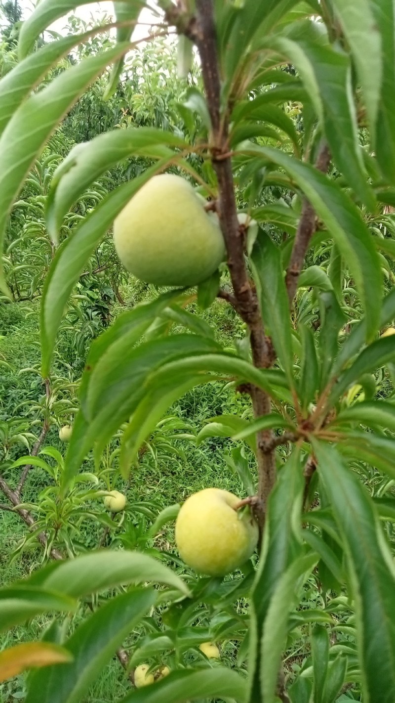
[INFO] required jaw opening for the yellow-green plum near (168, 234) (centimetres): 4.7
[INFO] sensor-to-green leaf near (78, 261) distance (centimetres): 31.0
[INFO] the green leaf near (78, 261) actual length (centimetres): 10.6
